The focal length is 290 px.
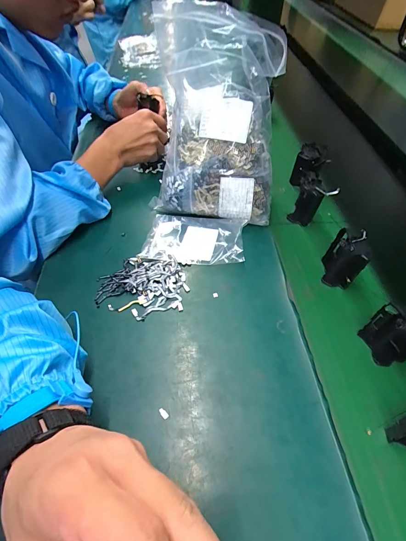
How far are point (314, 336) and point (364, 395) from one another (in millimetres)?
77

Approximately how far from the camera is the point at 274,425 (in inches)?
11.36

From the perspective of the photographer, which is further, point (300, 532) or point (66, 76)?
point (66, 76)

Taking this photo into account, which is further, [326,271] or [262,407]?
[326,271]

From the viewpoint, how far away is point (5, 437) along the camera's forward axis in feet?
0.629

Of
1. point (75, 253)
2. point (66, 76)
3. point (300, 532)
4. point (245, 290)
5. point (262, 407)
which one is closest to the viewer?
point (300, 532)

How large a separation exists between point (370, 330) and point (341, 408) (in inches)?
3.99

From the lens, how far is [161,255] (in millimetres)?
417

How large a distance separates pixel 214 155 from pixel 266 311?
21.9 centimetres

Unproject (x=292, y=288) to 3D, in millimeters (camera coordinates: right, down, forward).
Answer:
(118, 23, 387)

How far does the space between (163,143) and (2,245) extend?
1.013 ft

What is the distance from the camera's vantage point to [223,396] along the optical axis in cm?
30.8

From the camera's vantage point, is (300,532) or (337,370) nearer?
(300,532)

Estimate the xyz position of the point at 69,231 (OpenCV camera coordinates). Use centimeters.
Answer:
(-19.7, -5.8, 43.1)

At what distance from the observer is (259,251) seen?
16.46 inches

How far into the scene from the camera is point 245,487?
26.1 cm

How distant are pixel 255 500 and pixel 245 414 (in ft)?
0.224

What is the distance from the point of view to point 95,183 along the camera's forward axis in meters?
0.450

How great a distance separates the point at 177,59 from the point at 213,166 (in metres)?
0.147

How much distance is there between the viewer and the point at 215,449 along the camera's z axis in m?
0.278

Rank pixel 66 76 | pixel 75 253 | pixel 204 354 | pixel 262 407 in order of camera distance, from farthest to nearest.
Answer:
1. pixel 66 76
2. pixel 75 253
3. pixel 204 354
4. pixel 262 407

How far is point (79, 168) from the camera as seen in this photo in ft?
1.435

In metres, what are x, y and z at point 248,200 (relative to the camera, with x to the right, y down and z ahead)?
(0.067, -0.103, 0.426)
